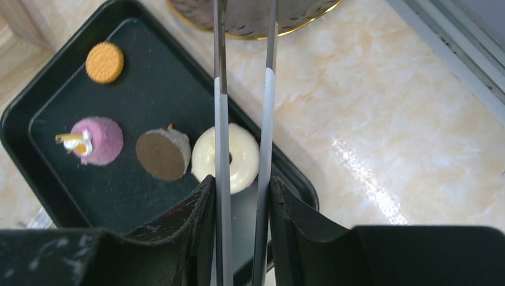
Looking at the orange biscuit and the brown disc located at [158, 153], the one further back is the orange biscuit.
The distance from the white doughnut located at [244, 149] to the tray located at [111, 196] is 7.1 in.
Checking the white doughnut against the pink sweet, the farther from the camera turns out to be the pink sweet.
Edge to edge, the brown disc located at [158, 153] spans 2.2 in.
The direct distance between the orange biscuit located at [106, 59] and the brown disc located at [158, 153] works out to 5.8 in.
